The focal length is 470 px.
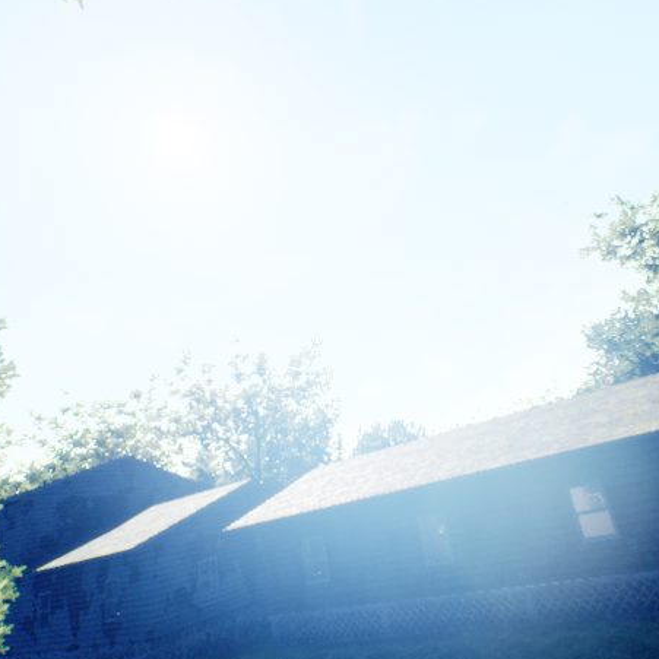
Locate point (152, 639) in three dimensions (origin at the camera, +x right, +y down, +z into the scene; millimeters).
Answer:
(-6447, 11615, 17980)

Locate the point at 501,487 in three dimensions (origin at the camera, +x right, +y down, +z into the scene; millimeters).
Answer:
(5504, 5022, 14083)

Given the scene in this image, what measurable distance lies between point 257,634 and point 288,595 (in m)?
3.53

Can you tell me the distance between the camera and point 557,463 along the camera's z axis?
43.6 feet

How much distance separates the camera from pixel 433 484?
46.6 ft

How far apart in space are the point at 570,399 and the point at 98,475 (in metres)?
26.2

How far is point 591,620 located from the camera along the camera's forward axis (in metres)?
11.9

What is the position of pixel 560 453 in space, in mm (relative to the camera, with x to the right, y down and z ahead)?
(6451, 3478, 12215)

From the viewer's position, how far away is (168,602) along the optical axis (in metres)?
18.8

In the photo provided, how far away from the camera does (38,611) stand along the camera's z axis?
2257 cm

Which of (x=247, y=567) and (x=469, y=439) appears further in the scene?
(x=247, y=567)

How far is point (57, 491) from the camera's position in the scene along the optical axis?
2691 centimetres

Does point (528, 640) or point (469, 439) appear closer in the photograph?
point (528, 640)

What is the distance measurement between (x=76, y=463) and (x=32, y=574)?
58.4 m

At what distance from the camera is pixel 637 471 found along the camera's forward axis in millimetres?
12014

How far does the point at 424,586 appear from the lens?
1482 cm

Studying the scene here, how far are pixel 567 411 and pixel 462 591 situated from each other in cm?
717

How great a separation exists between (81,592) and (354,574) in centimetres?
1265

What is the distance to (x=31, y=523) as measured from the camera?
25.4m

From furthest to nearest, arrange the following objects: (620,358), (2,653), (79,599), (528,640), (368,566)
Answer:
1. (620,358)
2. (2,653)
3. (79,599)
4. (368,566)
5. (528,640)

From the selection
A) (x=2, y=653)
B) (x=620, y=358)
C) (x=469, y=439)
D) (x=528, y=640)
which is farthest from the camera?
(x=620, y=358)

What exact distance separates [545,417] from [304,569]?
10728mm

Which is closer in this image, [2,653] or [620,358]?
[2,653]
